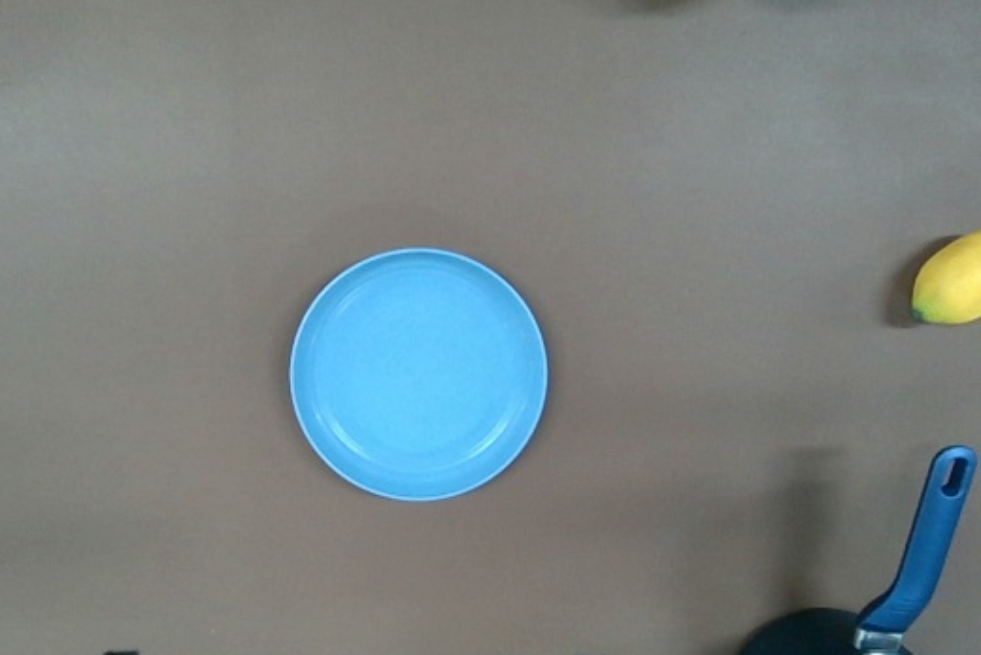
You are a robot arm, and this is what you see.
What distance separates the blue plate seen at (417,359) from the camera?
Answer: 22.8in
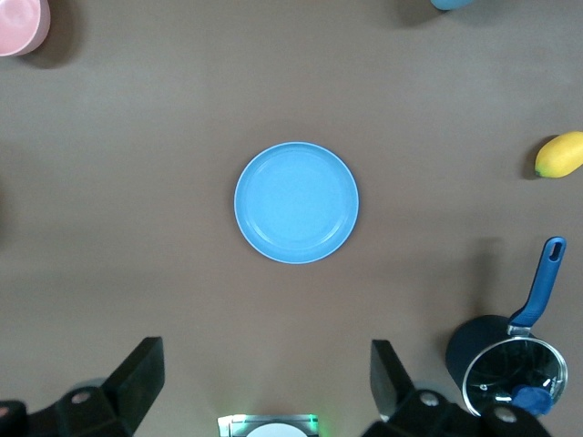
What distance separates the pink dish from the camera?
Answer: 20.1in
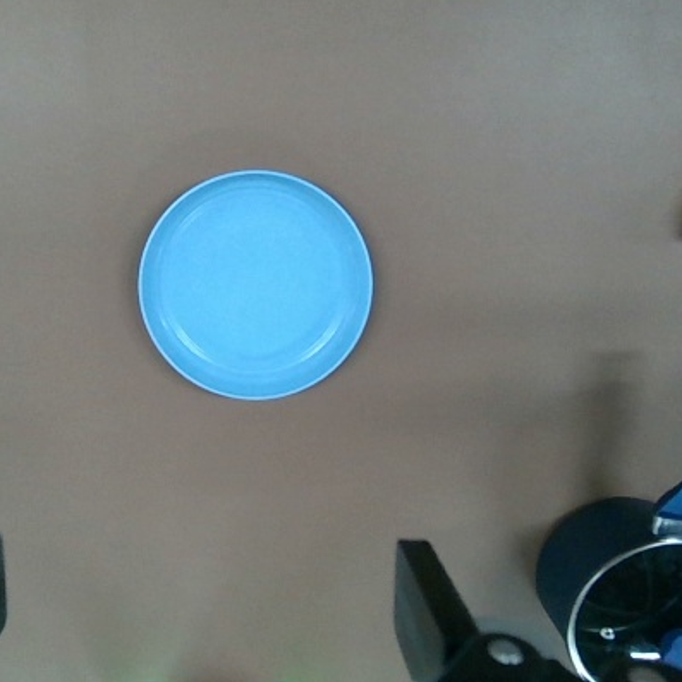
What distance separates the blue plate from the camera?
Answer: 22.9in
